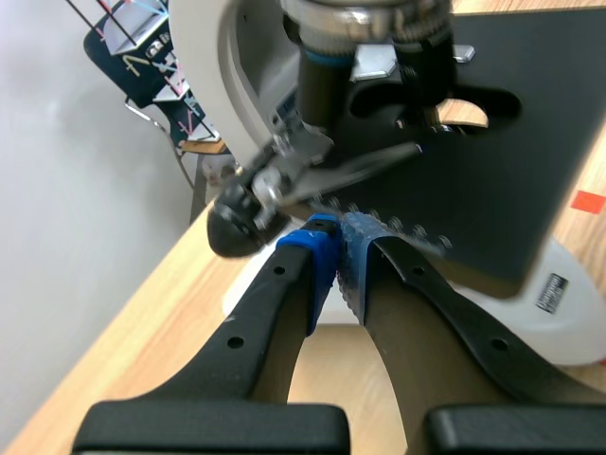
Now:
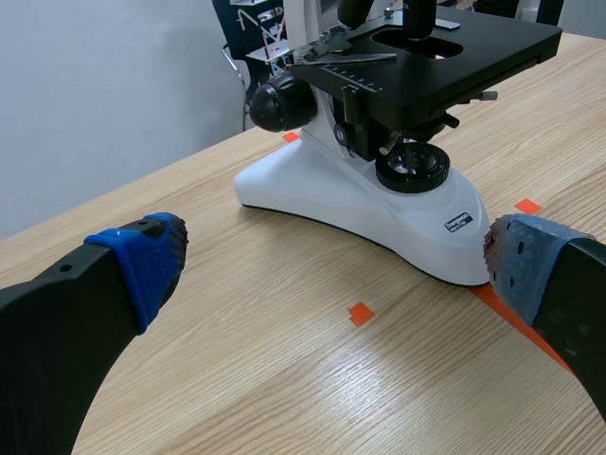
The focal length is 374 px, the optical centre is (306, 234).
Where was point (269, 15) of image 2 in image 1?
[157, 43]
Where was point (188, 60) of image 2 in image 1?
[95, 129]
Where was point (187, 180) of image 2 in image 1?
[162, 312]
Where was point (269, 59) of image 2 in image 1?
[180, 96]
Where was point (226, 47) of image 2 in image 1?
[129, 100]
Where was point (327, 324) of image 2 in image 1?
out of view
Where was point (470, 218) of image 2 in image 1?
[564, 281]
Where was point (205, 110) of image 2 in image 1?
[137, 171]
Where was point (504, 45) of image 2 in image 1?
[587, 71]
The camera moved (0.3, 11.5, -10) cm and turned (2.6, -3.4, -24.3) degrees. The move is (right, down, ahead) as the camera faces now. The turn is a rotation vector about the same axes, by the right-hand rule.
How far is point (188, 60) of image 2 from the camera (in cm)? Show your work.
Match in image 1: (95, 129)
Lens distortion: small
Without the rotation = (95, 129) rotated by (-2.6, 3.4, 24.3) degrees = (181, 80)
Disparity in y = 80 - 60 = 20 px
Pixels from centre = 80 - 234 = -154 px
Depth = (focal length · move down - pixels from centre · move ahead) / disparity = (374 · 11.5 - (-154) · (-10)) / 20 = (4301 - 1540) / 20 = 2761 / 20 = 138.1 cm
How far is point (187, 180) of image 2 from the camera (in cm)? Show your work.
Match in image 1: (162, 312)
Lens distortion: small
Without the rotation = (162, 312) rotated by (-2.6, 3.4, 24.3) degrees = (163, 267)
Disparity in y = 267 - 180 = 87 px
Pixels from centre = 267 - 234 = 33 px
Depth = (focal length · move down - pixels from centre · move ahead) / disparity = (374 · 11.5 - 33 · (-10)) / 87 = (4301 - (-330)) / 87 = 4631 / 87 = 53.2 cm
